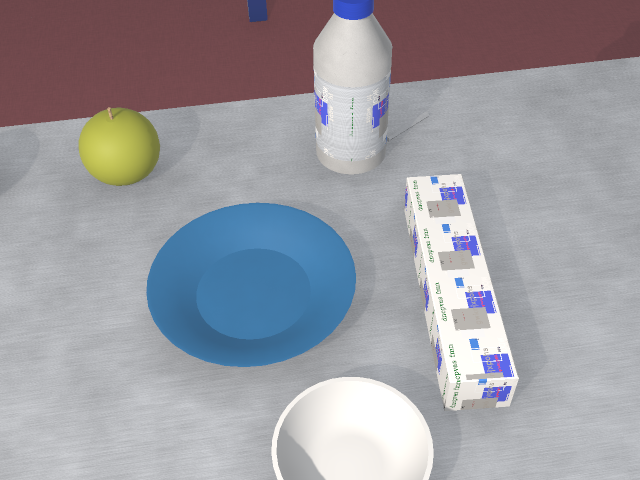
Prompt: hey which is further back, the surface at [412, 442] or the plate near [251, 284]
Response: plate near [251, 284]

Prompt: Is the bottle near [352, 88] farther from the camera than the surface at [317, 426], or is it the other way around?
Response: bottle near [352, 88]

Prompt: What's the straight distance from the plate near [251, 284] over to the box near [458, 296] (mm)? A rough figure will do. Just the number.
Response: 152

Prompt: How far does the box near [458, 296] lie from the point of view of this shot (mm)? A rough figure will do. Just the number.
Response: 513

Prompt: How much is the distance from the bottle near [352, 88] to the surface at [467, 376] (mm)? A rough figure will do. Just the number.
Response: 235

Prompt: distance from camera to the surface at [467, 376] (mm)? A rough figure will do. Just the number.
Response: 472

